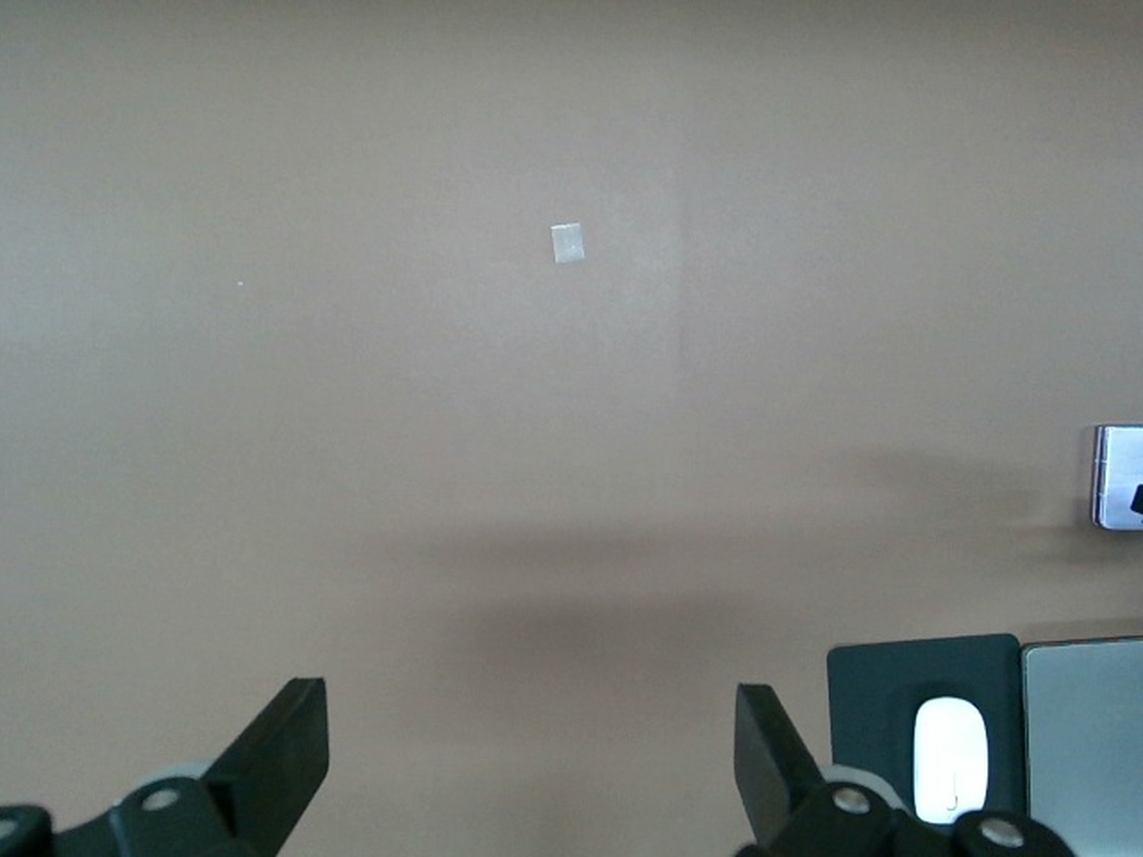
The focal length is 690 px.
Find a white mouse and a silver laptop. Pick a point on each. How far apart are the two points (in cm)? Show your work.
White mouse: pixel (951, 754), depth ≈ 57.7 cm
Silver laptop: pixel (1086, 732), depth ≈ 57.5 cm
Offset across the image ≈ 11.4 cm
Depth offset = 57.7 − 57.5 = 0.2 cm
Straight-line distance = √(offset across the image² + depth offset²) = √(11.4² + 0.2²) = 11.4 cm
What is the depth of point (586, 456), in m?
0.583
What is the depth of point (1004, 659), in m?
0.580
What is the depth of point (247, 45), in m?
0.560
